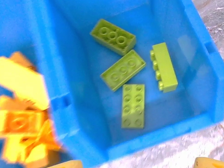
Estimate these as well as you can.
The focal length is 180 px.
Q: Which one is less deep in the scene, the sorted green lego at x=123, y=70 or the divider at x=49, y=72?
A: The divider
Q: How far away from the viewer does the blue bin at x=204, y=67 sit?
A: 17.7 centimeters
Q: So how long's the sorted green lego at x=123, y=70?
A: 6.4 centimeters
